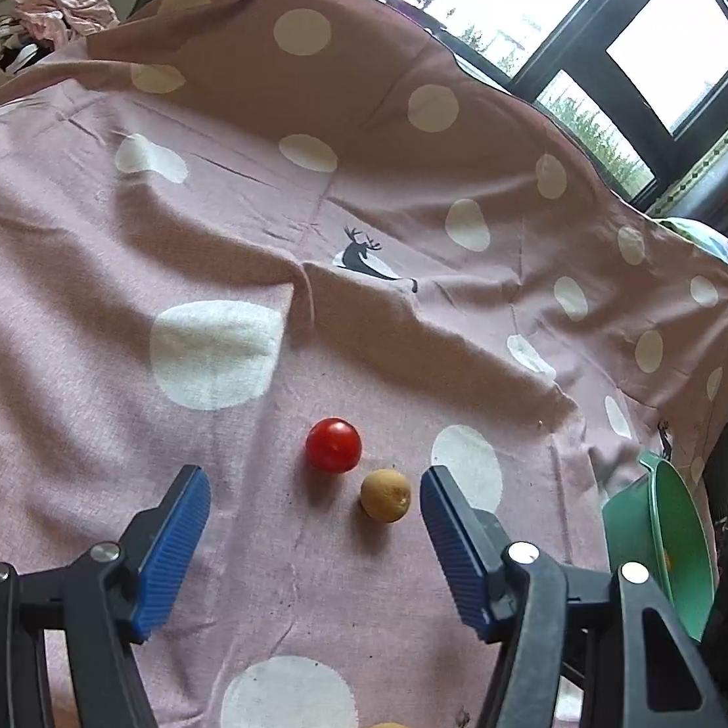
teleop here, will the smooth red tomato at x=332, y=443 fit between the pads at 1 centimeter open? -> no
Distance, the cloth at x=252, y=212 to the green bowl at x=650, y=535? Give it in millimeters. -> approximately 390 millimeters
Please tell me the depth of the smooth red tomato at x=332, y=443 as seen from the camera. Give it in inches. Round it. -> approximately 8 inches
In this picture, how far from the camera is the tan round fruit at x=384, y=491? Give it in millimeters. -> approximately 191 millimeters
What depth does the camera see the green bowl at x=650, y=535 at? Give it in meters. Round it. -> approximately 0.20 meters
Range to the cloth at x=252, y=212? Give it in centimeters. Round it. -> approximately 29 centimeters
